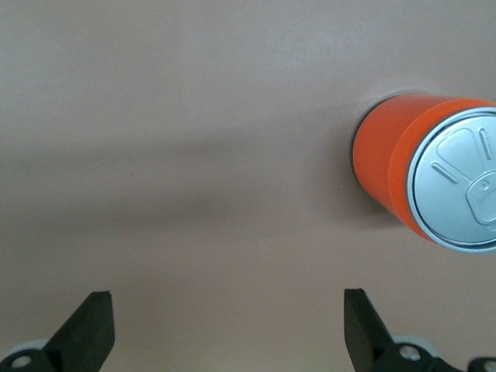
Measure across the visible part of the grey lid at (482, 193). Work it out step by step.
Actual span: about 16.5 cm
Edges: (482, 107), (482, 251)
Span in pixels = 251 - 107 = 144 px
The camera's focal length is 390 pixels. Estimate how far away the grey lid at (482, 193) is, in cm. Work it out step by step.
Depth = focal length * actual span / span in pixels = 390 * 16.5 / 144 = 44.7 cm
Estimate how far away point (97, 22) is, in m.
0.59
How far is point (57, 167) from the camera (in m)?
0.63
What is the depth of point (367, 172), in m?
0.55
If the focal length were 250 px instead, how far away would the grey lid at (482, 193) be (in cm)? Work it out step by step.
Depth = focal length * actual span / span in pixels = 250 * 16.5 / 144 = 28.6 cm
